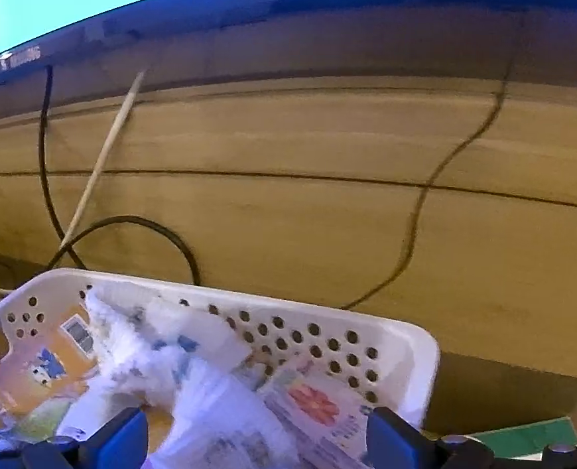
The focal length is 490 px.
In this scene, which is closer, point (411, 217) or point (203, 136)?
point (411, 217)

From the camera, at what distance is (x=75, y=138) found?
438 millimetres

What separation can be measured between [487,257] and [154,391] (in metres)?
0.209

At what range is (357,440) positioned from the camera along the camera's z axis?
0.224m

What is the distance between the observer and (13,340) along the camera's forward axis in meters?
0.341

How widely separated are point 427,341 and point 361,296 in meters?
0.114

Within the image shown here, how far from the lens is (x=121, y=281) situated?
340 mm

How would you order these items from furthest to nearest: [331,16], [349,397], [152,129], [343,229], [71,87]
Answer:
[71,87]
[152,129]
[343,229]
[331,16]
[349,397]

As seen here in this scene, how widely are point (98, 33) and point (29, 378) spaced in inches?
9.19

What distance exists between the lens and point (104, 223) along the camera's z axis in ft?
1.468

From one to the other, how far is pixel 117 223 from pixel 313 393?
0.917 ft

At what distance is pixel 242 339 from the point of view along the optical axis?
30.2 cm

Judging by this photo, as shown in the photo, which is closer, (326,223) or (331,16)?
(331,16)

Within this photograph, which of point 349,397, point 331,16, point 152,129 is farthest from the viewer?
point 152,129

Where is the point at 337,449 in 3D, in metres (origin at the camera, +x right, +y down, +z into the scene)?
(0.024, 0.099, 0.216)

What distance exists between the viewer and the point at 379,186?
0.312 m

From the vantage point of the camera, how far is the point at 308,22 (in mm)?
300

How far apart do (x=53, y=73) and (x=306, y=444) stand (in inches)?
16.82

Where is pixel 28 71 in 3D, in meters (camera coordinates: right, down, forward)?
(-0.216, -0.146, 0.367)

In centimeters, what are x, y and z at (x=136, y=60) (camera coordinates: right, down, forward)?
(-12.1, -14.6, 38.1)

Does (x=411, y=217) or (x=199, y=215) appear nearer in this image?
(x=411, y=217)

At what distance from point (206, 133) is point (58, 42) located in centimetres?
13.5

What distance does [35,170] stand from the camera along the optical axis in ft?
1.607
